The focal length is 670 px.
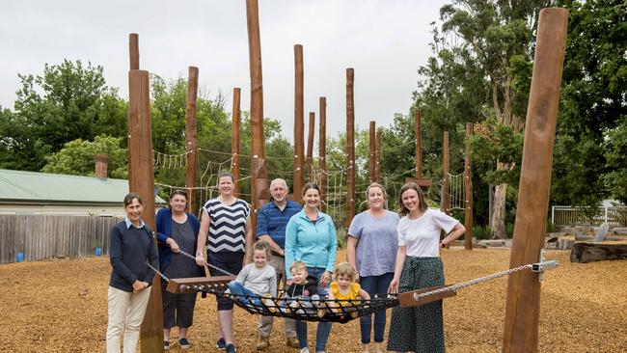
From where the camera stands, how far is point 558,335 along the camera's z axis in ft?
24.7

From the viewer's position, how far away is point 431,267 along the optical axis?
5.00 m

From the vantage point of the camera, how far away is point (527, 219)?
4.41 meters

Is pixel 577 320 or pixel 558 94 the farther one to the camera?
pixel 577 320

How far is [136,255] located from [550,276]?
10.2 meters

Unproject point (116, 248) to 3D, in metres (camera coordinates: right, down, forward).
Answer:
(-1.48, 0.54, 5.03)

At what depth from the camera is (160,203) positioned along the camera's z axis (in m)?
26.6

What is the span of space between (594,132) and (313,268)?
10.3m

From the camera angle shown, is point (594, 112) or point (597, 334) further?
point (594, 112)

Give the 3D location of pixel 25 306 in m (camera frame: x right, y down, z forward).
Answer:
(-4.33, 1.95, 10.09)

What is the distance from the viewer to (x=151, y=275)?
5230mm

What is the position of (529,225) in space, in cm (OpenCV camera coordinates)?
(141, 32, 440)

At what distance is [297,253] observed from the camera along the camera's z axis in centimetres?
577

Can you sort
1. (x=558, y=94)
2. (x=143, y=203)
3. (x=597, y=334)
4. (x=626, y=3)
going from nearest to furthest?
(x=558, y=94)
(x=143, y=203)
(x=597, y=334)
(x=626, y=3)

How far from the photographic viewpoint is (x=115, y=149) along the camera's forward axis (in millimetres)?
38188

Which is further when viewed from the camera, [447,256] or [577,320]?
[447,256]

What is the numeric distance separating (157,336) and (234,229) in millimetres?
1190

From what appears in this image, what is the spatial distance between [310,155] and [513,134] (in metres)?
7.38

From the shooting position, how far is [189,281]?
5.24m

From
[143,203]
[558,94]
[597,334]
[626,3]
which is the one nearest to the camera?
[558,94]

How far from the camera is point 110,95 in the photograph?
46.5 metres

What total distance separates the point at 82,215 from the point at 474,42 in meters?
18.5

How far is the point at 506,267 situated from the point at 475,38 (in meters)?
17.6
